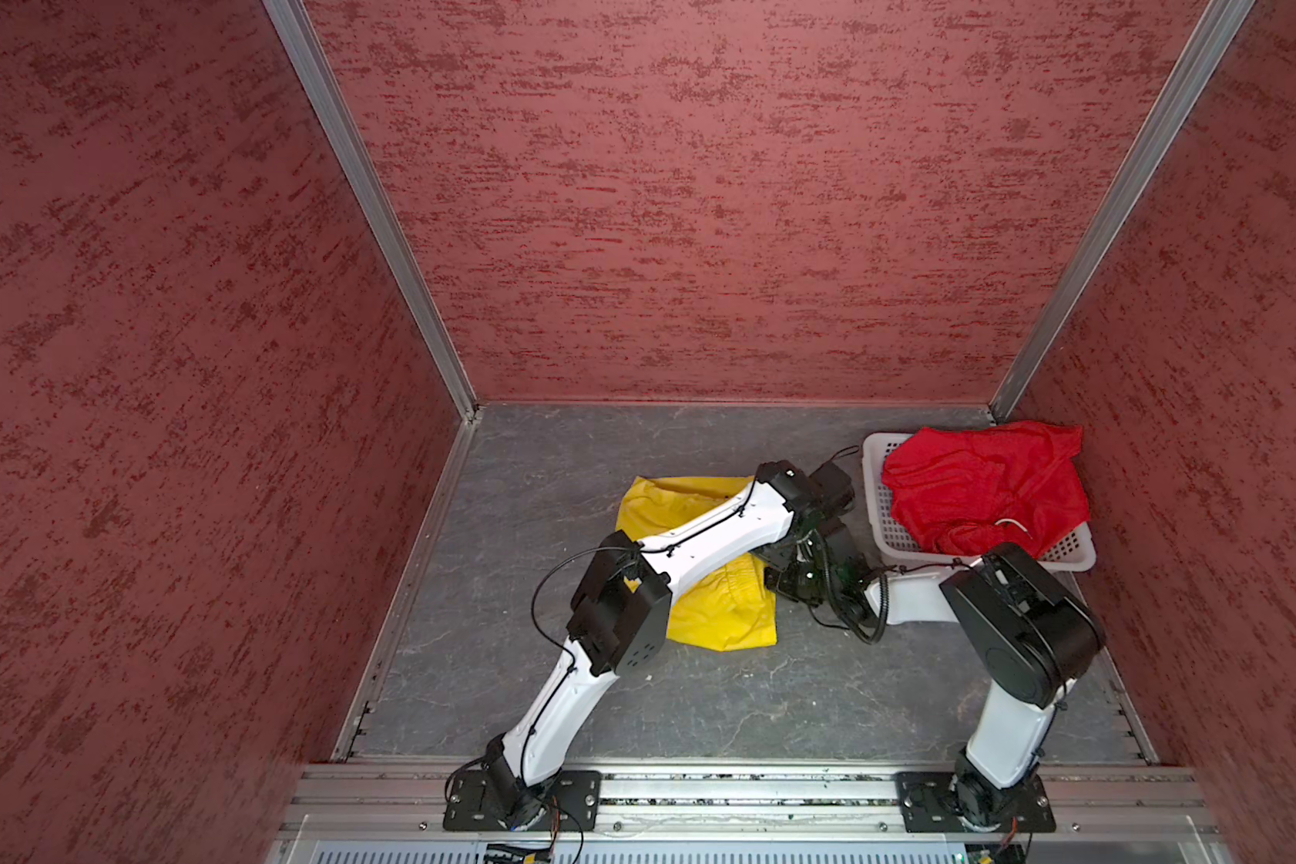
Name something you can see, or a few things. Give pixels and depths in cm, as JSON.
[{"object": "aluminium frame rail", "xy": [324, 801], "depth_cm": 76.1}]
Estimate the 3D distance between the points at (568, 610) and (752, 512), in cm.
46.1
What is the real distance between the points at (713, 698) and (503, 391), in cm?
81.0
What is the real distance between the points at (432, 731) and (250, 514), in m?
0.386
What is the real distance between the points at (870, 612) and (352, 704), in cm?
80.9
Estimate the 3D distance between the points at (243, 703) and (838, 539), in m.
0.771
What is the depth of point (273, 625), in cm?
71.5
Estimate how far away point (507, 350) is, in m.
1.165
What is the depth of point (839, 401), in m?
1.280
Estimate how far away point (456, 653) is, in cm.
88.5
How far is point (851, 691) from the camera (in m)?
0.854
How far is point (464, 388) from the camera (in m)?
1.217
